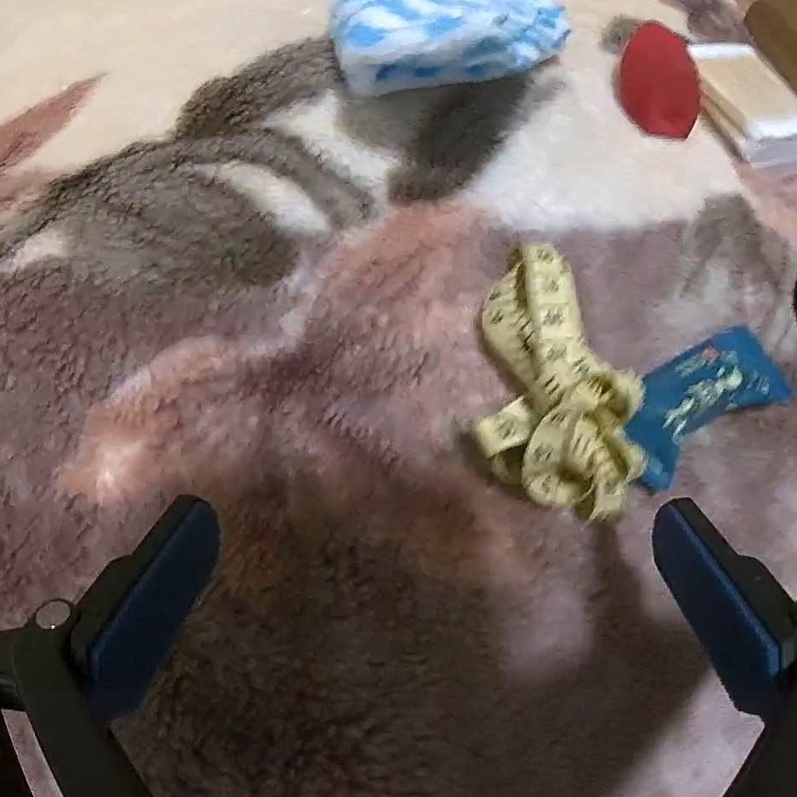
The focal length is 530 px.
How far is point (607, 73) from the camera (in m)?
0.214
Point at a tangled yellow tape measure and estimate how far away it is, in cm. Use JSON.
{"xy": [558, 440], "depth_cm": 13.0}
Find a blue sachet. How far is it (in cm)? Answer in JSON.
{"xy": [728, 372], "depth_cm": 15.5}
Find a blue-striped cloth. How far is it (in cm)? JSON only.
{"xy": [412, 19], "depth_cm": 12.5}
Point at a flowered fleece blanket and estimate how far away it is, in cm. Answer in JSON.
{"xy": [96, 253], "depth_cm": 12.5}
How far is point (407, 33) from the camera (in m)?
0.120
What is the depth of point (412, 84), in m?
0.157
